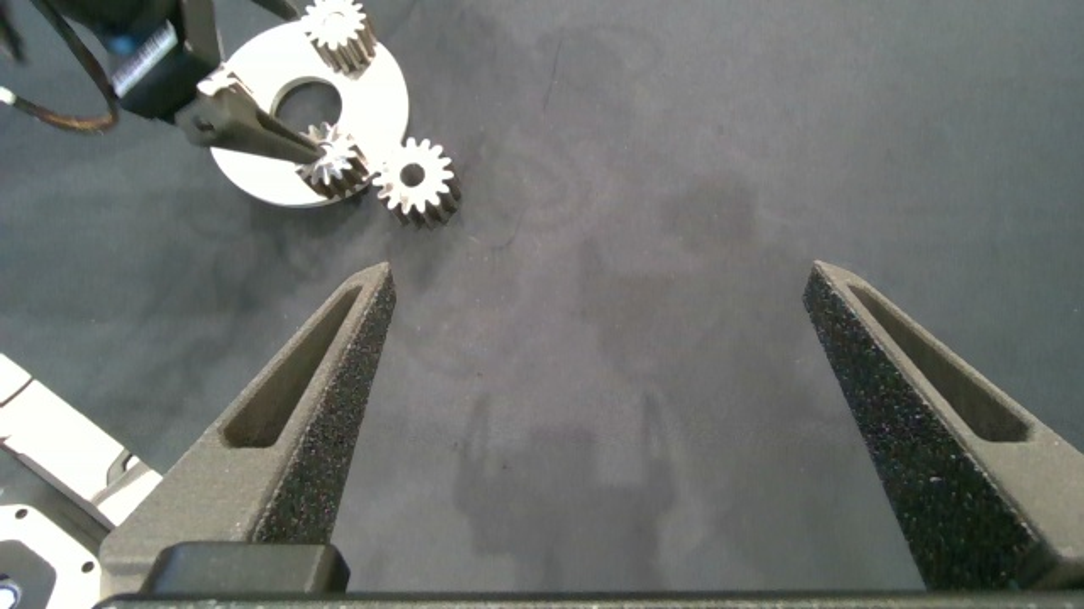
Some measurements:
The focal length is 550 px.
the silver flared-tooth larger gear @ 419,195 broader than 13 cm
no
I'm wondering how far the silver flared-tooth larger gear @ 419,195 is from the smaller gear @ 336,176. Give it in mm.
Estimated: 53 mm.
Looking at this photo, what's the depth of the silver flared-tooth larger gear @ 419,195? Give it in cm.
Close to 34.6 cm.
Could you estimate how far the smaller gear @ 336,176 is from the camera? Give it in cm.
Maybe 34.2 cm.
